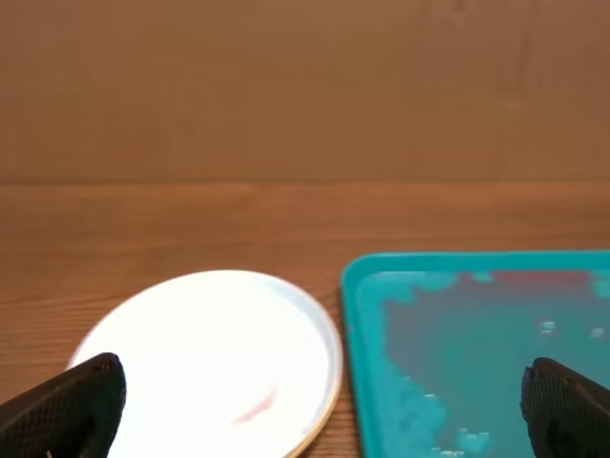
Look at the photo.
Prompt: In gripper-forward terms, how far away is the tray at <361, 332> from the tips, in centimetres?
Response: Around 19.7 cm.

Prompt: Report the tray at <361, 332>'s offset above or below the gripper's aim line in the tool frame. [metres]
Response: 0.152 m down.

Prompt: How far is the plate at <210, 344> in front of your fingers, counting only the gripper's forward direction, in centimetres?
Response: Around 17.5 cm.

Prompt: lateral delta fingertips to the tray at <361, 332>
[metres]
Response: 0.029 m to the right.

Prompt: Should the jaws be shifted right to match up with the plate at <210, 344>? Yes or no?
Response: No.

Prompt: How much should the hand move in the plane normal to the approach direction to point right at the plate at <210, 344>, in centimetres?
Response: 8.9 cm to the left, 14.5 cm down.

